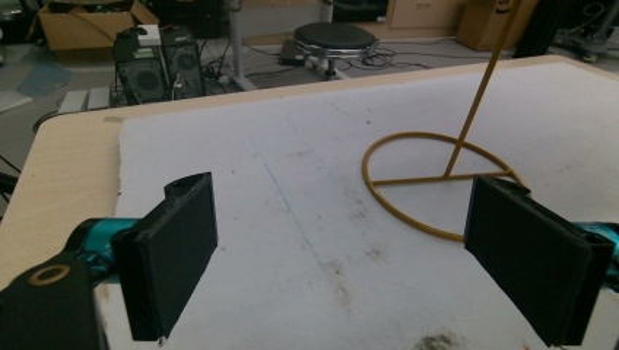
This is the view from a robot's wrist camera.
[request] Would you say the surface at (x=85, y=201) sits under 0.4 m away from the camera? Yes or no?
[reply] Yes.
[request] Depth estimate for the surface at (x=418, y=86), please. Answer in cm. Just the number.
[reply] 48.9
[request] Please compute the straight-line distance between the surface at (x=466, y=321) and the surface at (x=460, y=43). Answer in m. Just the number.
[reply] 3.272
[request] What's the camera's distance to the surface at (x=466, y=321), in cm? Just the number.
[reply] 20.7
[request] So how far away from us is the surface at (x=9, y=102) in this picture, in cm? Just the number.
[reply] 169.3
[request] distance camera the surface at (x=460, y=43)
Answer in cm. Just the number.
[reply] 290.9
